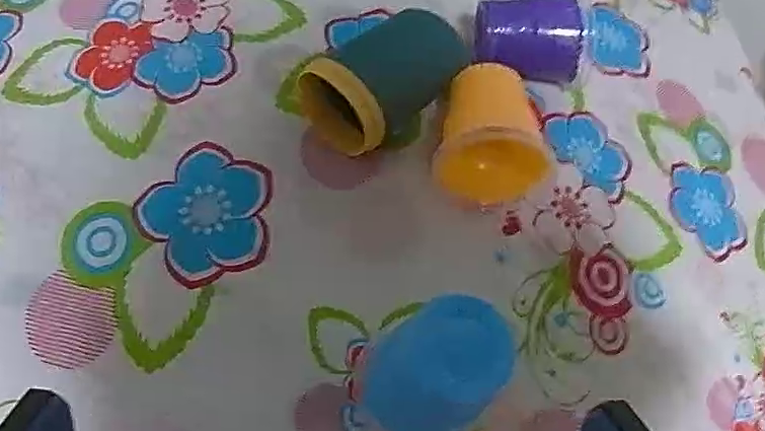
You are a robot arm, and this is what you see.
Suppose the planner mirrors the frame horizontally. Which side, right or left, holds the purple cup at (530, 40)?
Left
If something moved straight from the lens to each object at the same pace, which trip, to the blue cup at (439, 369) or the purple cup at (530, 40), would be slower?
The purple cup
From the camera's view, does putting your hand on the left side of the dark teal cup at (383, 95) and pushing move the dark teal cup at (383, 95) toward the purple cup at (530, 40)?
Yes
If the purple cup at (530, 40) and the blue cup at (439, 369) were towed in a line straight toward the camera, would the blue cup at (439, 369) be in front?
Yes
In a NumPy image array indexed as img[row, col] with row 0 at the top, is the row index of the dark teal cup at (383, 95) larger than that of the blue cup at (439, 369)?
No
